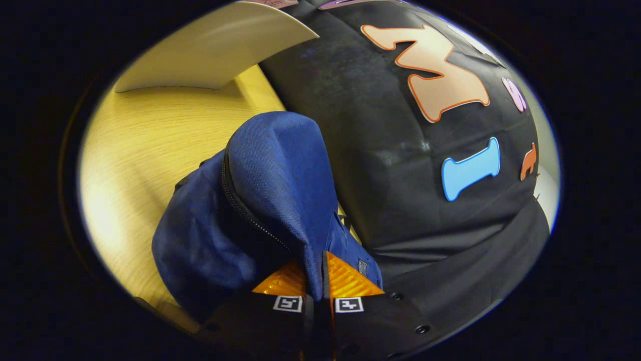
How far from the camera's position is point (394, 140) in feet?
1.22

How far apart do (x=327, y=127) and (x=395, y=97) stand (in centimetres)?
20.3

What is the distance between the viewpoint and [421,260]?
0.55 metres

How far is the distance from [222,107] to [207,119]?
0.152 feet

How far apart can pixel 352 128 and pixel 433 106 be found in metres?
0.24

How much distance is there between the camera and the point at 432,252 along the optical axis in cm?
50.4

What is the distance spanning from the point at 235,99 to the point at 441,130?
48.5cm

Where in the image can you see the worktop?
(135,146)

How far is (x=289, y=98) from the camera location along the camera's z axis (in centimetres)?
38.9

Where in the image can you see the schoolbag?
(260, 200)

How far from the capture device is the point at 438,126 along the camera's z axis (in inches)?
12.40

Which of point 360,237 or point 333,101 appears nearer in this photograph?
point 333,101

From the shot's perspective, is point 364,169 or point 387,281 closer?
point 364,169

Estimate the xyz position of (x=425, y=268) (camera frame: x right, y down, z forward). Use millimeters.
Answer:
(513, 468, 560)

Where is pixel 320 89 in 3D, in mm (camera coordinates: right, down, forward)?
(-3, -284, 355)

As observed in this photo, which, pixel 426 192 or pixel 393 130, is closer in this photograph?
pixel 393 130

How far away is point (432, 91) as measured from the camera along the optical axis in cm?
27.0

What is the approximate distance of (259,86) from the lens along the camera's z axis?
0.30m

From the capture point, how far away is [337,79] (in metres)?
0.33
